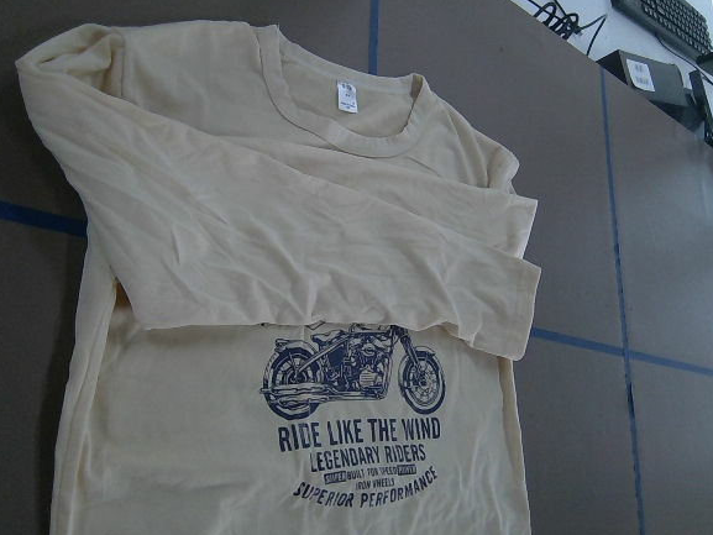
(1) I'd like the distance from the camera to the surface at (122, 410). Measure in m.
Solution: 0.329
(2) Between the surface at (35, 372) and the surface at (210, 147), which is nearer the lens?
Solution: surface at (35, 372)
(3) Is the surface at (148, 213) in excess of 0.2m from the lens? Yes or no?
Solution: yes
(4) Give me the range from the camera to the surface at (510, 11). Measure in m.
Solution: 0.695
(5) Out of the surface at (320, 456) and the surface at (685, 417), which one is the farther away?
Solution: surface at (685, 417)
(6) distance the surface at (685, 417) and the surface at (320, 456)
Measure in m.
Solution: 0.573
